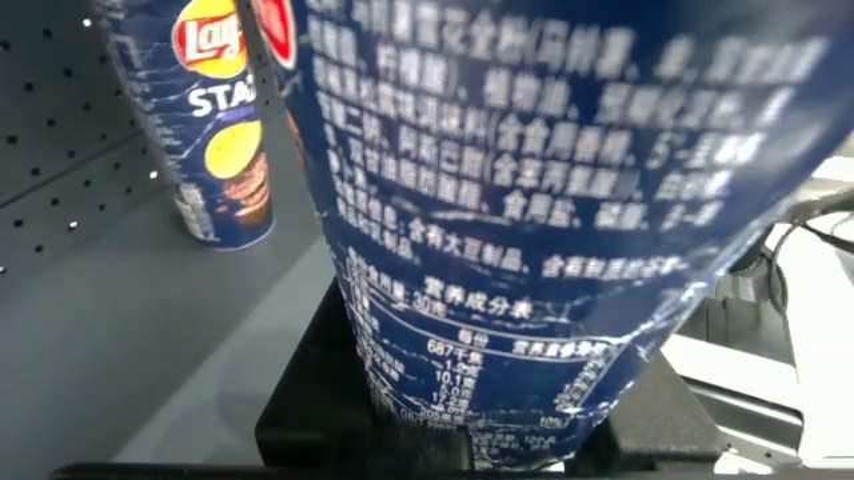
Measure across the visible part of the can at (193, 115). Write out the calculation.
Actual span ≈ 6.8 cm
Endpoints: (147, 131), (256, 95)
Span in pixels = sqrt((256 - 147)^2 + (131 - 95)^2) = 115 px
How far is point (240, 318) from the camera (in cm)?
30.2
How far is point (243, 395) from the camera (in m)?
0.261
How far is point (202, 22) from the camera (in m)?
0.228
